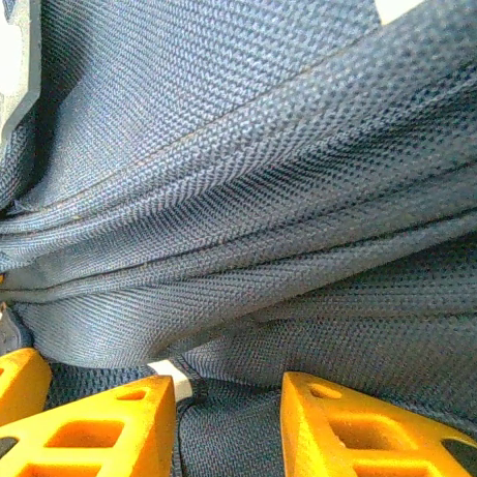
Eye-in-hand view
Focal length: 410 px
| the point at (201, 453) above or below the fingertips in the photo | Below |
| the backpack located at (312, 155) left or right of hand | Right |
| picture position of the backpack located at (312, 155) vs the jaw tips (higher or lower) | Higher |
